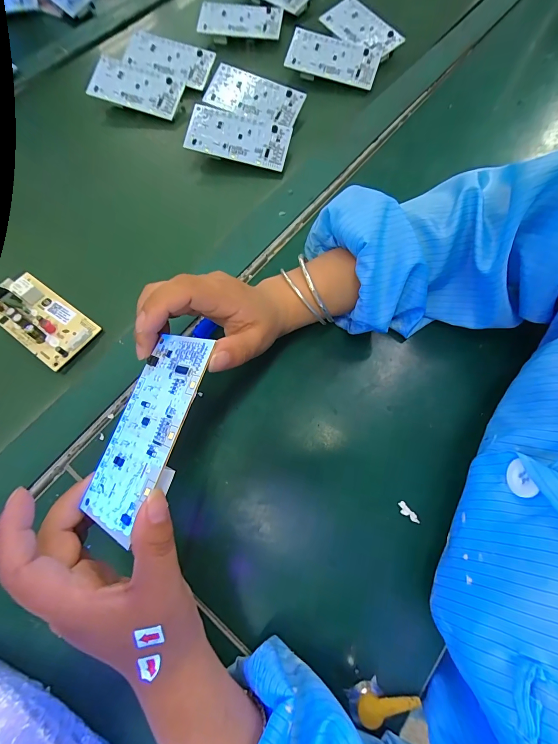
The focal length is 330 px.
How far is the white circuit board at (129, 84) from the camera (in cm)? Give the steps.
Opposite edges: (92, 74), (180, 102)
Real size ≈ 11.4 cm
Size in the image = √((180 − 92)² + (102 − 74)²) = 92 px
Depth = focal length × real size / size in the image = 330 × 11.4 / 92 = 40.9 cm
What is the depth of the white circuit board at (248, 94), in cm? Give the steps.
Opposite edges: (210, 82), (298, 115)
Real size ≈ 11.4 cm
Size in the image = √((298 − 210)² + (115 − 82)²) = 94 px
Depth = focal length × real size / size in the image = 330 × 11.4 / 94 = 40.0 cm
